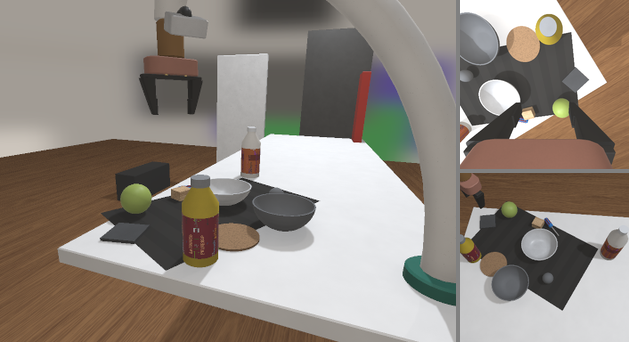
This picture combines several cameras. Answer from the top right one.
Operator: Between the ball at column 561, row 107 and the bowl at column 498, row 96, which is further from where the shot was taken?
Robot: bowl
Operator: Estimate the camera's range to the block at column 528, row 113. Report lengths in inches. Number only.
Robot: 15.2
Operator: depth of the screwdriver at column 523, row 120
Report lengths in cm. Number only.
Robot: 40.7
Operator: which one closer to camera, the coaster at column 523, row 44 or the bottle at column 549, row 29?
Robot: bottle
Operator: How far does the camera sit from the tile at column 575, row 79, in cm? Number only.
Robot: 34.1
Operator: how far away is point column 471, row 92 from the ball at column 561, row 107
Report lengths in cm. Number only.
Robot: 33.8
